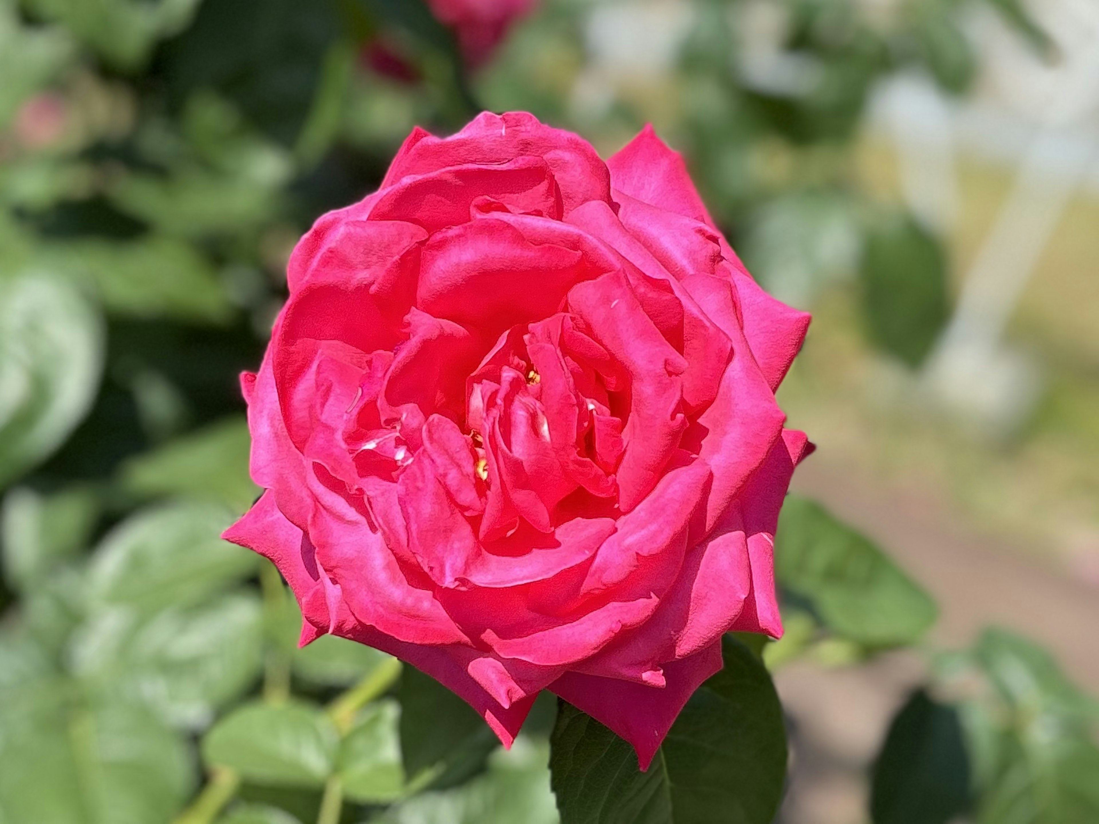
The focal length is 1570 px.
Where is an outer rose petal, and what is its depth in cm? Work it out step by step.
Location: (509, 147)
Endpoints: (401, 147), (606, 165)
Size in the image = √((606 − 401)² + (165 − 147)²) = 206 px
True size ≈ 3.6 cm
Depth = focal length × true size / size in the image = 1570 × 3.6 / 206 = 27.4 cm
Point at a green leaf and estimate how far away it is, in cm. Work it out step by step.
Location: (175, 657)
Endpoints: (74, 661), (261, 653)
Size in the image = √((261 − 74)² + (661 − 653)²) = 187 px
True size ≈ 5.0 cm
Depth = focal length × true size / size in the image = 1570 × 5.0 / 187 = 42.0 cm
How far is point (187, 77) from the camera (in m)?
0.536
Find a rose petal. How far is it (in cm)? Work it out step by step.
Location: (645, 380)
Endpoints: (614, 272), (658, 479)
Size in the image = √((658 − 614)² + (479 − 272)²) = 212 px
True size ≈ 3.5 cm
Depth = focal length × true size / size in the image = 1570 × 3.5 / 212 = 25.9 cm
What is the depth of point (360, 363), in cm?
28.7
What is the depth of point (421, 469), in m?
0.269
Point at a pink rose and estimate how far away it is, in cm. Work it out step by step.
Location: (529, 425)
Endpoints: (454, 135), (643, 764)
Size in the image = √((643 − 454)² + (764 − 135)²) = 657 px
True size ≈ 11.3 cm
Depth = focal length × true size / size in the image = 1570 × 11.3 / 657 = 27.0 cm
